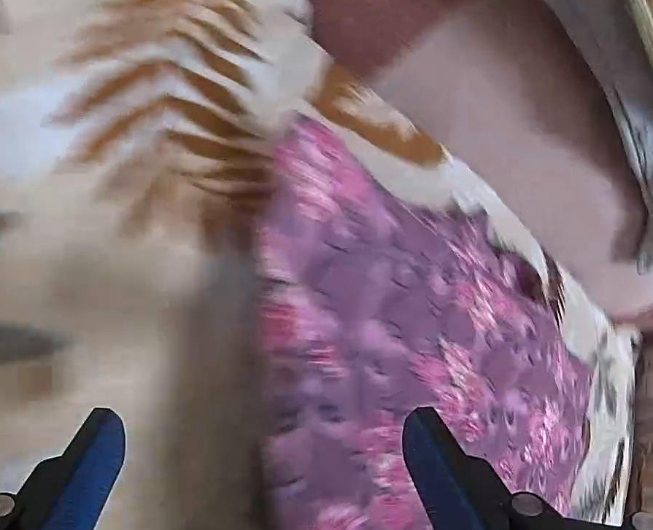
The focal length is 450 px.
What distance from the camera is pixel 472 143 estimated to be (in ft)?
1.20

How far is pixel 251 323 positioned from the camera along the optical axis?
17.6 centimetres

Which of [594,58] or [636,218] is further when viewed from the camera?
[636,218]

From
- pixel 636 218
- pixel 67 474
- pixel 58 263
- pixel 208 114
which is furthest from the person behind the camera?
pixel 636 218

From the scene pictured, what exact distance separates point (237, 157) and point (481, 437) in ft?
0.71

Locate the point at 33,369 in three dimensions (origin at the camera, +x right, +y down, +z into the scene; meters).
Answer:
(-0.091, 0.032, 0.115)

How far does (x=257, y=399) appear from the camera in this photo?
0.17 metres

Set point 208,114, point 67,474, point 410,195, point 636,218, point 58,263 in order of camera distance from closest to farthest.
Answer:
point 67,474 < point 58,263 < point 208,114 < point 410,195 < point 636,218

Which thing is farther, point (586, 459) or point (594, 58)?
point (586, 459)

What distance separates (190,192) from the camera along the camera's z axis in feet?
0.56

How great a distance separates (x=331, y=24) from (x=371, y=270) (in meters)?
0.20

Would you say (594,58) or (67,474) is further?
(594,58)

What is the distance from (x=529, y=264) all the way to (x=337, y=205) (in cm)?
23.7

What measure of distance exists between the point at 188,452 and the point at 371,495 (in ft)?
0.28

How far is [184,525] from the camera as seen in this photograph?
13.7 centimetres

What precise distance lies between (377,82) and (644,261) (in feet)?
1.30

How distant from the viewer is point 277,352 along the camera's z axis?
0.17 metres

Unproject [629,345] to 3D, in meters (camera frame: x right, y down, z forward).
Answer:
(0.580, 0.136, 0.700)

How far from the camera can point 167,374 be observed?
148 mm

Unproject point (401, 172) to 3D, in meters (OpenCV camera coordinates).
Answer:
(0.050, -0.060, 0.287)

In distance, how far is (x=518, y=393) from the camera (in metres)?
0.30

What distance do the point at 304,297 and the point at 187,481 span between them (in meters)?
0.09

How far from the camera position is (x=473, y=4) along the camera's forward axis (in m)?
0.26
